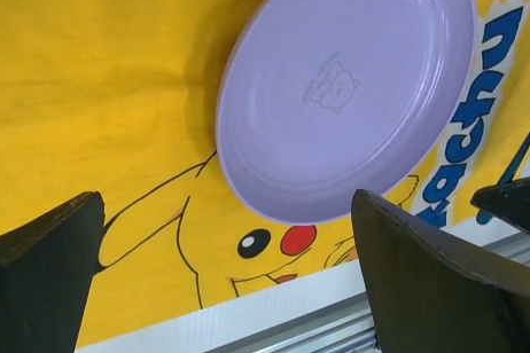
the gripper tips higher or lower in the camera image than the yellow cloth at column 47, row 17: Lower.
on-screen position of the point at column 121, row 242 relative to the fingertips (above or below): Below.
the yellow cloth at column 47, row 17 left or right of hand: Left.
